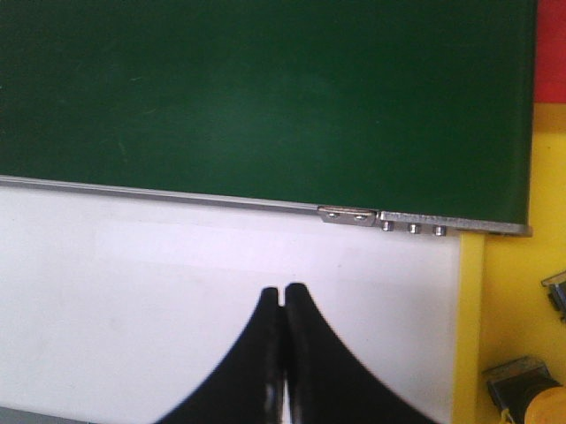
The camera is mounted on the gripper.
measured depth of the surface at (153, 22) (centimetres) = 27.4
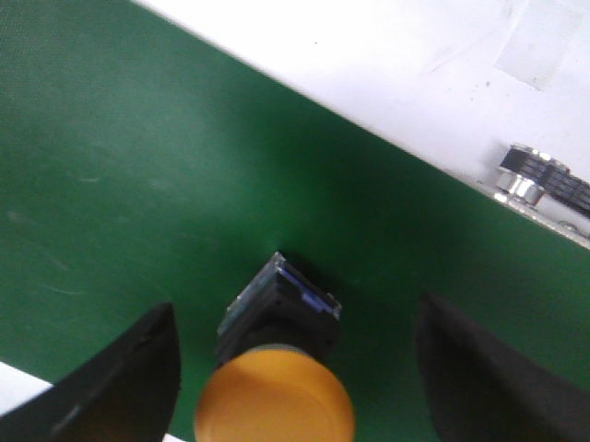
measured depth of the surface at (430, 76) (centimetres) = 23.1
